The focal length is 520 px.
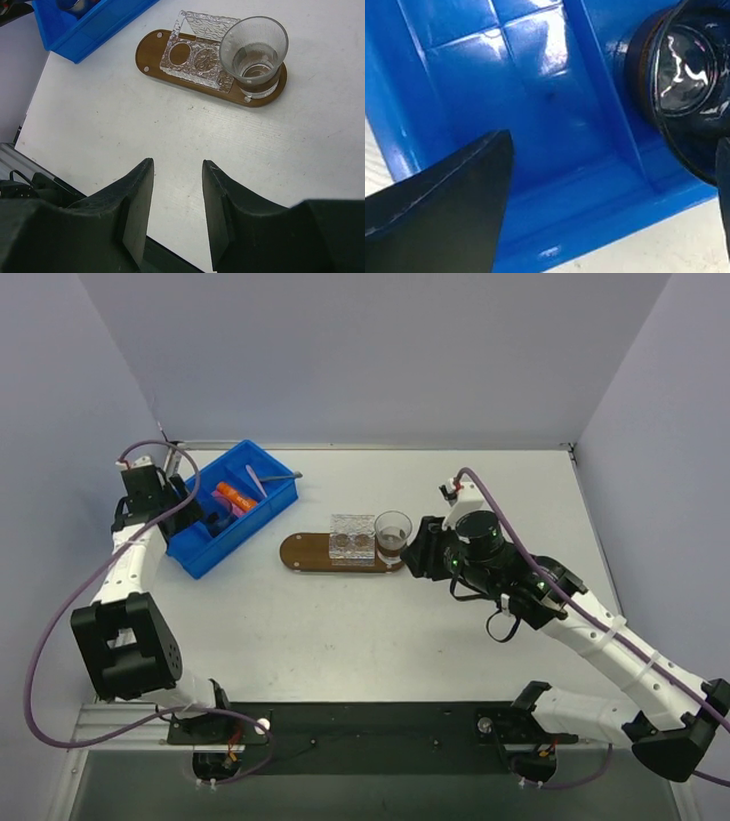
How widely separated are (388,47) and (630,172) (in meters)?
0.120

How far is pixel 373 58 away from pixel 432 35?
0.261 ft

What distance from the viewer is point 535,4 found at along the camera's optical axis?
0.881ft

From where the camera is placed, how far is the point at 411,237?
91mm

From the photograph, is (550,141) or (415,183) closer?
(415,183)

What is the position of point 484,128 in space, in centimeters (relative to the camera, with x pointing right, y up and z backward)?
(-3.2, 0.5, -27.8)

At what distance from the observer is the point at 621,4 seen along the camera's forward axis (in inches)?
10.63

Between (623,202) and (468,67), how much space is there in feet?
0.364

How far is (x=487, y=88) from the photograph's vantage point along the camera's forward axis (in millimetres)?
275

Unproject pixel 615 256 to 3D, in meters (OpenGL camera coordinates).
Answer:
(0.040, -0.069, -0.303)

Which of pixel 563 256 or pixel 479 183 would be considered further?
pixel 563 256

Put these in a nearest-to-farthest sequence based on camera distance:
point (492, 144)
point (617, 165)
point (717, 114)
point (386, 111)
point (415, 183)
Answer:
point (415, 183) < point (492, 144) < point (386, 111) < point (717, 114) < point (617, 165)

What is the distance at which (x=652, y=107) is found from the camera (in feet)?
0.565

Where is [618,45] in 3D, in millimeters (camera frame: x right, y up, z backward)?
(38, 49, -273)

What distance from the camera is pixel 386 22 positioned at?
23.5 centimetres

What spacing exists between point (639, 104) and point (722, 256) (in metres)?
0.129

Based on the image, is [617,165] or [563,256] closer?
[563,256]

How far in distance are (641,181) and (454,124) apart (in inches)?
4.05

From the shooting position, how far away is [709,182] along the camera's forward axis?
0.580 ft

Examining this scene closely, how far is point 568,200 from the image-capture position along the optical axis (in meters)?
0.246

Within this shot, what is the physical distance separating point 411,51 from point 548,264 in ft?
0.409

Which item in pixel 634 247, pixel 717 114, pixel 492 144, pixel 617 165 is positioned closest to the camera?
pixel 492 144

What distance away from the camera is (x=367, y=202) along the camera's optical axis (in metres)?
0.100
